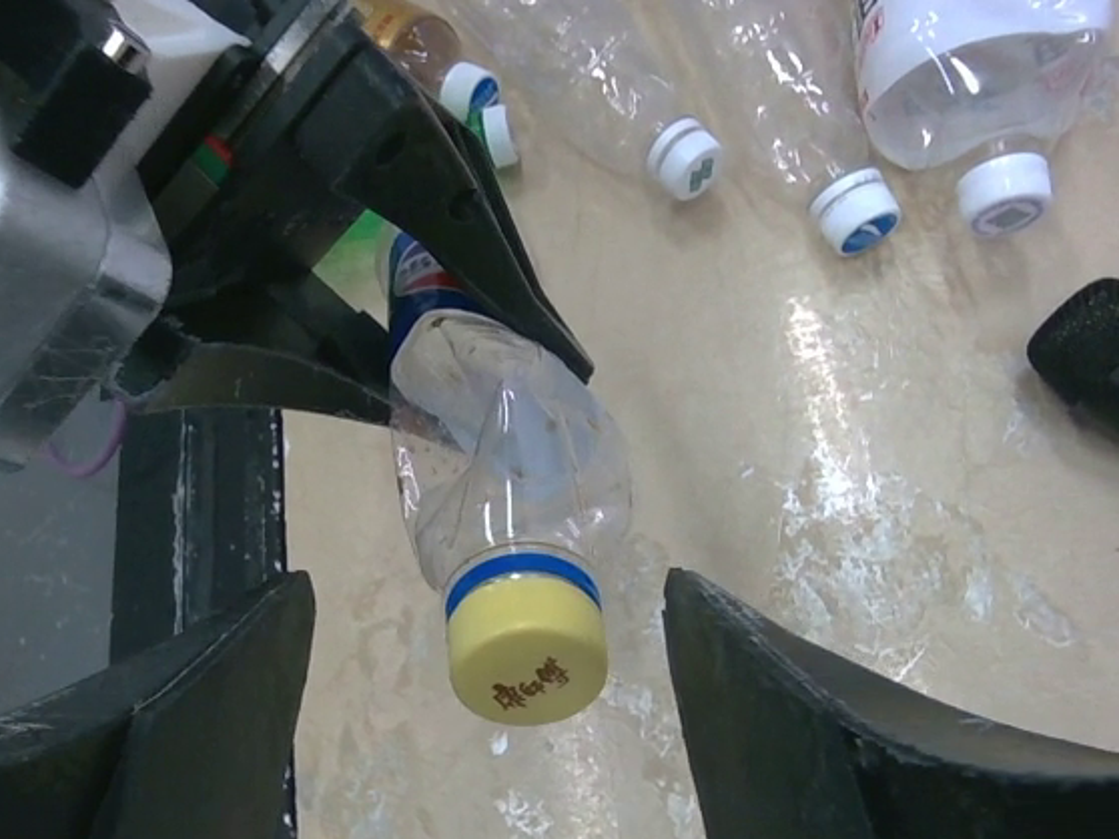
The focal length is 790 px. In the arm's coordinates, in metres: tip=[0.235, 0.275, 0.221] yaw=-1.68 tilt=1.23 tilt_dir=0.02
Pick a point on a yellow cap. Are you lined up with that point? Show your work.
Yellow cap: pixel (524, 637)
Where the gripper would land if lowered straight down: (485, 588)
Gap right in the image ≈ 0.010 m
Gap up in the image ≈ -0.011 m
Image right, in the arm's axes = (cos(yaw), sin(yaw)) = (cos(-1.68), sin(-1.68)) = (-0.109, -0.994)
Image up, in the arm's axes = (-sin(yaw), cos(yaw)) = (0.994, -0.109)
Move = gap right · image right + gap up · image up = 0.010 · (-0.109, -0.994) + (-0.011) · (0.994, -0.109) = (-0.012, -0.009) m
New position = tip + move = (0.235, 0.275) + (-0.012, -0.009) = (0.223, 0.266) m
Distance to move = √((-0.012)² + (-0.009)²) = 0.015 m
Lined up (within 0.02 m)? 0.015 < 0.02, so yes
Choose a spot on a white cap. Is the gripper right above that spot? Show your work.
White cap: pixel (1005, 191)
Where the gripper would land if lowered straight down: (485, 588)
Gap right in the image ≈ 0.148 m
Gap up in the image ≈ 0.169 m
Image right, in the arm's axes = (cos(yaw), sin(yaw)) = (cos(-1.68), sin(-1.68)) = (-0.109, -0.994)
Image up, in the arm's axes = (-sin(yaw), cos(yaw)) = (0.994, -0.109)
Move = gap right · image right + gap up · image up = 0.148 · (-0.109, -0.994) + 0.169 · (0.994, -0.109) = (0.152, -0.166) m
New position = tip + move = (0.235, 0.275) + (0.152, -0.166) = (0.387, 0.109) m
Distance to move = √(0.152² + (-0.166)²) = 0.225 m
Lined up (within 0.02 m)? 0.225 ≥ 0.02, so no
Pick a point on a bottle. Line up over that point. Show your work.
Bottle: pixel (973, 81)
Where the gripper would land if lowered straight down: (485, 588)
Gap right in the image ≈ 0.146 m
Gap up in the image ≈ 0.219 m
Image right, in the arm's axes = (cos(yaw), sin(yaw)) = (cos(-1.68), sin(-1.68)) = (-0.109, -0.994)
Image up, in the arm's axes = (-sin(yaw), cos(yaw)) = (0.994, -0.109)
Move = gap right · image right + gap up · image up = 0.146 · (-0.109, -0.994) + 0.219 · (0.994, -0.109) = (0.202, -0.169) m
New position = tip + move = (0.235, 0.275) + (0.202, -0.169) = (0.437, 0.106) m
Distance to move = √(0.202² + (-0.169)²) = 0.263 m
Already lined up (within 0.02 m)? 0.263 ≥ 0.02, so no
